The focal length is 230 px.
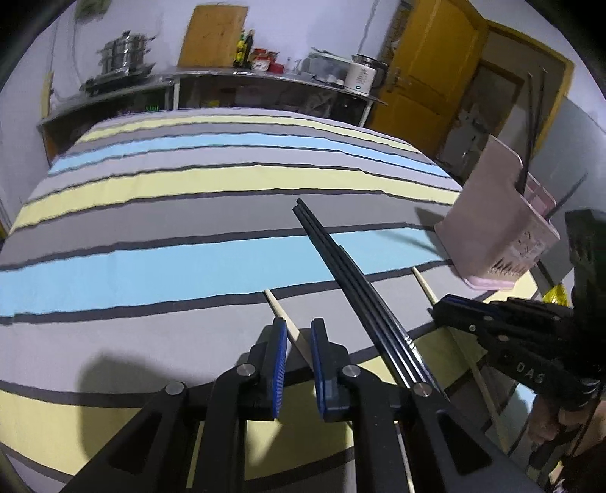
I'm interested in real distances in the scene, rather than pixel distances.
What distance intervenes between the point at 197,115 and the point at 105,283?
1.125 feet

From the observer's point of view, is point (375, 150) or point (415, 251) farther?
point (375, 150)

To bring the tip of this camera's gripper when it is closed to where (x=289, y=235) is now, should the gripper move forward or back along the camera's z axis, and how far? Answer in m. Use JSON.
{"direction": "forward", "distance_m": 0.046}

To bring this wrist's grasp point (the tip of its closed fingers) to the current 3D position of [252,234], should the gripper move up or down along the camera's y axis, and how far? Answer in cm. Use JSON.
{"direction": "up", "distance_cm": 5.7}

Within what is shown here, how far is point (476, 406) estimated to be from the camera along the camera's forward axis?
0.376 ft

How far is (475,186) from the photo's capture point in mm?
186

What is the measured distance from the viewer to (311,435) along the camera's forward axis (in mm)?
94

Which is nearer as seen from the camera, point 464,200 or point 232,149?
point 464,200

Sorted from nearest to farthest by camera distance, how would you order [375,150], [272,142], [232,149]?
[232,149] < [272,142] < [375,150]

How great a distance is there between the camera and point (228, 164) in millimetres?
222

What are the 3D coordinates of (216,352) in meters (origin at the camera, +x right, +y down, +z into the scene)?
(-0.044, 0.046, 0.110)

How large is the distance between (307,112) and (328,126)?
1115 mm

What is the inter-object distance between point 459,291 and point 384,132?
152.8 cm

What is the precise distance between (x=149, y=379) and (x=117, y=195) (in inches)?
6.56

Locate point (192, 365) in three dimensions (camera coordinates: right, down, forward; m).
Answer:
(-0.055, 0.051, 0.102)

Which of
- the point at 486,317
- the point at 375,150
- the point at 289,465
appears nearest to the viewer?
the point at 289,465

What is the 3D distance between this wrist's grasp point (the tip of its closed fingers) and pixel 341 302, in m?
0.04

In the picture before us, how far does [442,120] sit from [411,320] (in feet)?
6.57

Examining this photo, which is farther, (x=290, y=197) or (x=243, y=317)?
(x=290, y=197)

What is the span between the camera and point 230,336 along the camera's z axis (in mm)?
118

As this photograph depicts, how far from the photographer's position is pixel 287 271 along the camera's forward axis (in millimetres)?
155

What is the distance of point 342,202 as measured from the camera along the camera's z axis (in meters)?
0.22

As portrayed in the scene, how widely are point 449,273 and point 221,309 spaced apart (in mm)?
211

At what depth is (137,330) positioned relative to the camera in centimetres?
10.3

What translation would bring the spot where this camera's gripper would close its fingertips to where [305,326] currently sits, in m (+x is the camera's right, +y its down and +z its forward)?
(0.004, 0.001, 0.003)

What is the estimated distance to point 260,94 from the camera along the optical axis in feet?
3.62

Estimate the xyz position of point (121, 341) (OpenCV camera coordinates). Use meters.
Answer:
(-0.098, 0.042, 0.095)
